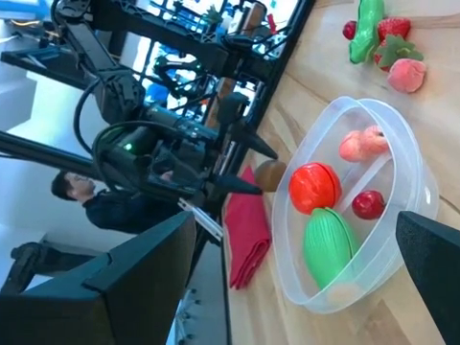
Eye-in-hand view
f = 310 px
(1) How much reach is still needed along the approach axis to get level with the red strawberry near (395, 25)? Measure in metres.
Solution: I'd say 0.252 m.
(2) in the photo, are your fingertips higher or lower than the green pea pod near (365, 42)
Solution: The fingertips are lower in the photo.
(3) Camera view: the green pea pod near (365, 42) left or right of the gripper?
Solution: Right!
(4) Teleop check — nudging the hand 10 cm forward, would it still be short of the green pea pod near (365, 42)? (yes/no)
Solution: Yes
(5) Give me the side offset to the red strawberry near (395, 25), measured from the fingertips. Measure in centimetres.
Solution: Estimate: 11.0 cm right.
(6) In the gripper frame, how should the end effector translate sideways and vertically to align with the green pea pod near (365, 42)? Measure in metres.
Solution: It's 0.090 m right and 0.067 m up in the gripper's frame.
